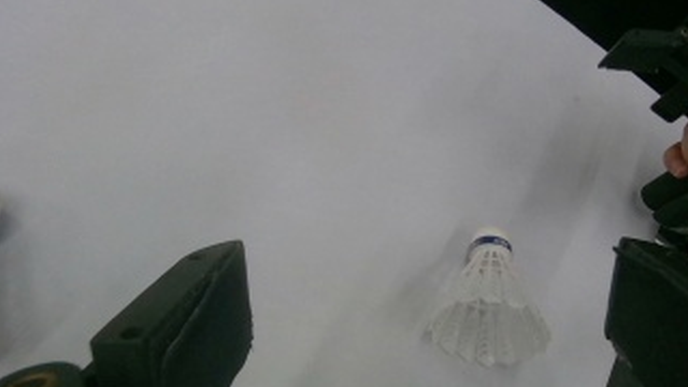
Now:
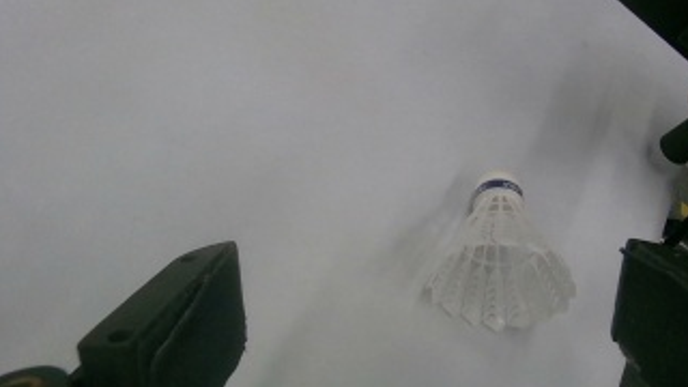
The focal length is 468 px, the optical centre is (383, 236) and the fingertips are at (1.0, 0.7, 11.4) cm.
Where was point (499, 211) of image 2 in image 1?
[489, 266]
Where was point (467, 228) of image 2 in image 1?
[463, 278]
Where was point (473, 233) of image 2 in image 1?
[468, 282]
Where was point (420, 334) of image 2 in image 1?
[422, 369]
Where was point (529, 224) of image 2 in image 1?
[512, 281]
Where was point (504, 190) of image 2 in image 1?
[494, 246]
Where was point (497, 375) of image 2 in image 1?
out of view
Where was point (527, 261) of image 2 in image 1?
[514, 307]
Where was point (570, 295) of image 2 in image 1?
[548, 340]
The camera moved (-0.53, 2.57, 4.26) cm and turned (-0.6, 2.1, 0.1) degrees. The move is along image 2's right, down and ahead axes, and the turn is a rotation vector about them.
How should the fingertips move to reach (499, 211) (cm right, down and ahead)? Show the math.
Same point in image 1: (489, 266)
Lens distortion: small
Corrected for the turn = (489, 266) rotated by (0.6, -2.1, -0.1) degrees = (471, 261)
Shift in y = 261 - 211 = 50 px
Pixels from centre = 261 - 236 = 25 px
Depth = (focal length * move down - pixels from centre * move ahead) / shift = (468 * 2.57 - 25 * 4.26) / 50 = (1202.76 - 106.5) / 50 = 1096.26 / 50 = 21.9 cm
Right of the camera = (x - centre x) * depth / focal length = (499 - 383) * 21.9 / 468 = 5.4 cm
Down from the camera = (y - centre y) * depth / focal length = (211 - 236) * 21.9 / 468 = -1.2 cm
Offset = (right, down, depth) - fingertips = (5.4, -1.2, 21.9) - (1.0, 0.7, 11.4) = (4.4, -1.9, 10.5) cm
Would the fingertips close on that exact spot? no
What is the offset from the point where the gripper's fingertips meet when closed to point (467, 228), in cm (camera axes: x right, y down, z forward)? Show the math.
Same point in image 1: (463, 278)
Lens distortion: small
Corrected for the turn = (463, 278) rotated by (0.6, -2.1, -0.1) degrees = (445, 273)
Shift in y = 273 - 228 = 45 px
Pixels from centre = 273 - 236 = 37 px
Depth = (focal length * move down - pixels from centre * move ahead) / shift = (468 * 2.57 - 37 * 4.26) / 45 = (1202.76 - 157.62) / 45 = 1045.14 / 45 = 23.2 cm
Right of the camera = (x - centre x) * depth / focal length = (467 - 383) * 23.2 / 468 = 4.2 cm
Down from the camera = (y - centre y) * depth / focal length = (228 - 236) * 23.2 / 468 = -0.4 cm
Offset = (right, down, depth) - fingertips = (4.2, -0.4, 23.2) - (1.0, 0.7, 11.4) = (3.2, -1.1, 11.8) cm
Would the fingertips close on that exact spot? no
